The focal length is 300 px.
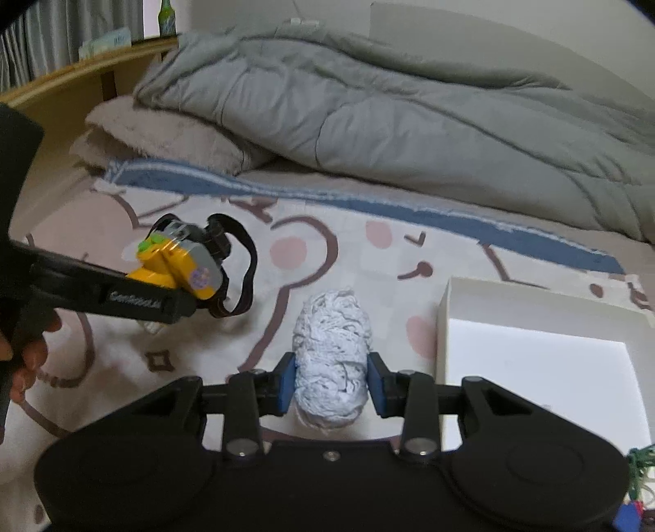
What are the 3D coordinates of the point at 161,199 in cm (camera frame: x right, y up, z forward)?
(-28.8, 14.2, 43.5)

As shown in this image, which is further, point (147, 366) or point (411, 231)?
point (411, 231)

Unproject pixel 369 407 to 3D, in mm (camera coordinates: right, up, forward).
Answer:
(27, -95, 221)

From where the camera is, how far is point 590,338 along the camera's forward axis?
253 mm

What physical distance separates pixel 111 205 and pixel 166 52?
0.659m

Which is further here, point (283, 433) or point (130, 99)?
point (130, 99)

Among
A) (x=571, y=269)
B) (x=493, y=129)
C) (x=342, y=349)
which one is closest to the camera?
(x=342, y=349)

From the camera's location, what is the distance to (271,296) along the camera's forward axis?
307 mm

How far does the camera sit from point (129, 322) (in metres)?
0.275

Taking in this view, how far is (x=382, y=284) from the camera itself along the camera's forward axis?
1.016 feet

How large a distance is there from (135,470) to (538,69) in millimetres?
1164

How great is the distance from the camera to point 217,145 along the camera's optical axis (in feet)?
1.666

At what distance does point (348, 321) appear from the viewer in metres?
0.142

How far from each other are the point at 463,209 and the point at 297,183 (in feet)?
0.951

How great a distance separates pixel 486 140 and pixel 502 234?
200 mm

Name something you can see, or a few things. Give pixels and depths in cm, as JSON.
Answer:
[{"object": "white yarn ball", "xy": [331, 355], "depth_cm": 13.1}, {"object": "bear-print sheet", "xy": [327, 254], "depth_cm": 33.6}, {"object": "white box", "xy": [443, 327], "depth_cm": 23.5}]

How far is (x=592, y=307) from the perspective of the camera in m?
0.238

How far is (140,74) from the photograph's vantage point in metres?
0.660
